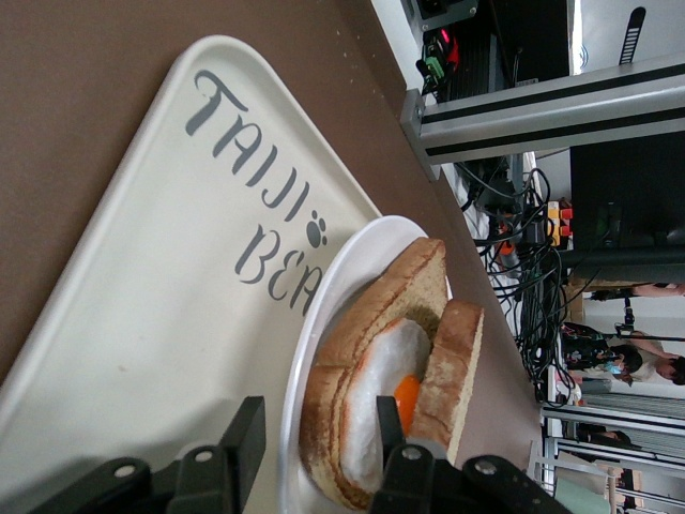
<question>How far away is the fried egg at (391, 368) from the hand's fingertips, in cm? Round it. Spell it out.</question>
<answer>six centimetres</answer>
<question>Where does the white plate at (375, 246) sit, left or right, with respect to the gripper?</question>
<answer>right</answer>
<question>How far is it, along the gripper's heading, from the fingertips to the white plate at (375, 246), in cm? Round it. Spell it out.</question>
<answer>seven centimetres</answer>
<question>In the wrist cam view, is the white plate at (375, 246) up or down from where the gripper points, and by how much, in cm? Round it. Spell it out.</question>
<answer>up six centimetres</answer>
